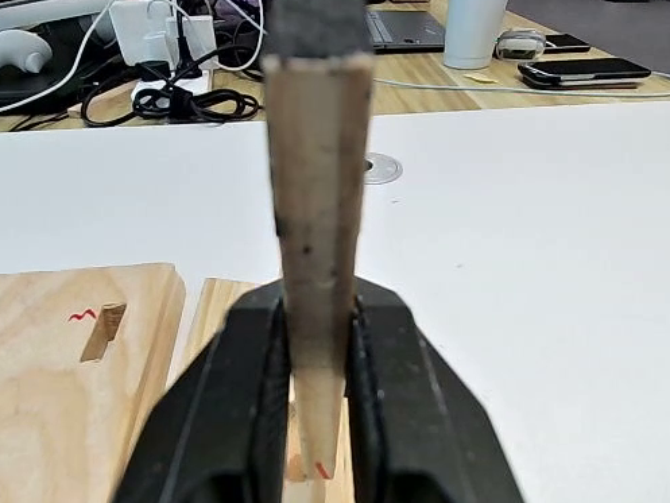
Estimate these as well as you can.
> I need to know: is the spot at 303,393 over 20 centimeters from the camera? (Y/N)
N
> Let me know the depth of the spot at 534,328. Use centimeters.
Depth: 23.1 centimeters.
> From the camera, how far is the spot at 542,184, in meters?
Roughly 0.354 meters from the viewpoint.
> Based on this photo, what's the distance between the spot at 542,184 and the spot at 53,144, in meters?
I get 0.474 meters.
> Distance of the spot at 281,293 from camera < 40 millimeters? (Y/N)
N
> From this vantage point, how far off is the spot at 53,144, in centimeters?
41.8 centimeters, roughly.
